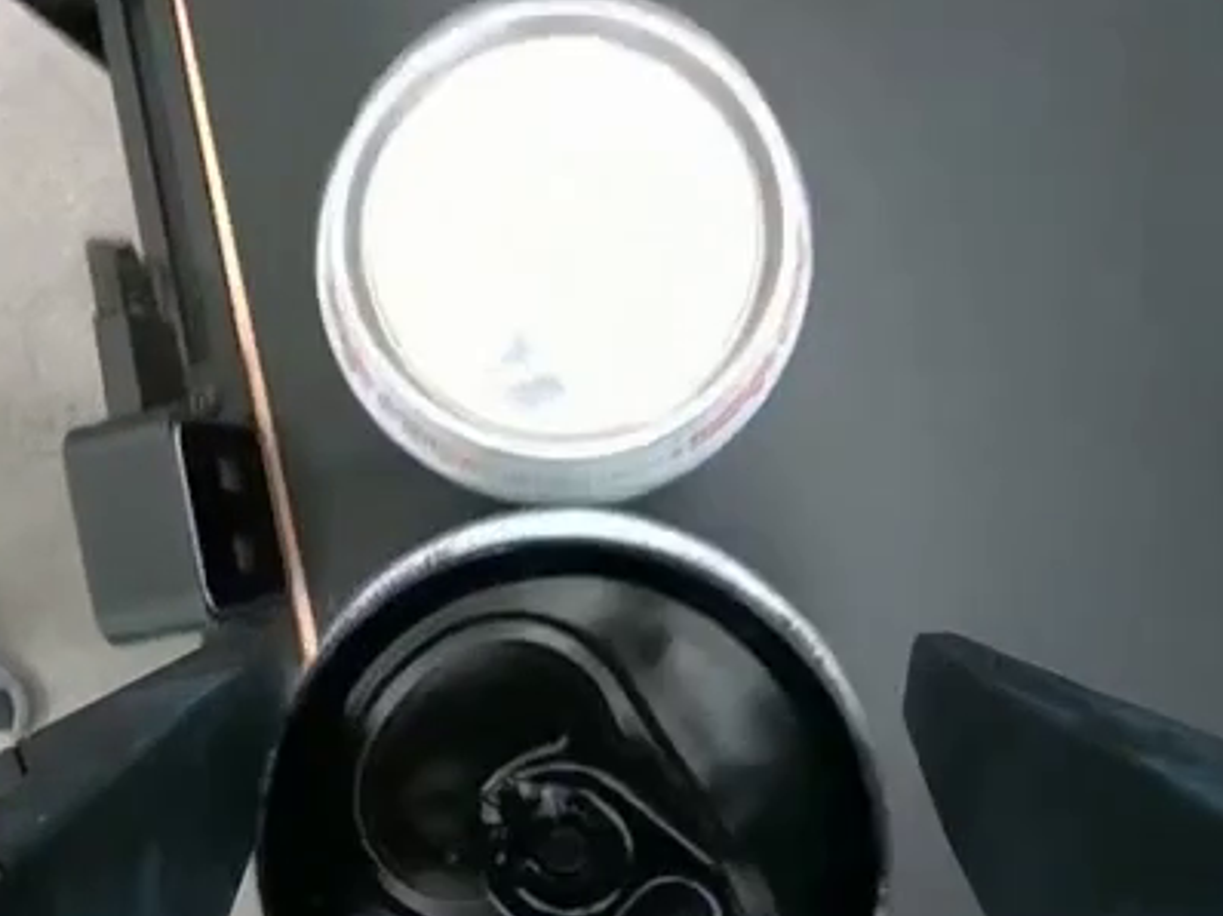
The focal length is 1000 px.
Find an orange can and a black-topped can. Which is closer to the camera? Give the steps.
Orange can: pixel (563, 253), depth ≈ 12.6 cm
Black-topped can: pixel (563, 806), depth ≈ 8.3 cm
Comparison: 8.3 < 12.6
Closer to the camera: black-topped can
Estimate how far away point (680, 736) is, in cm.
8.3
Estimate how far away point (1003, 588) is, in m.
0.24
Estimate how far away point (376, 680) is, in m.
0.08
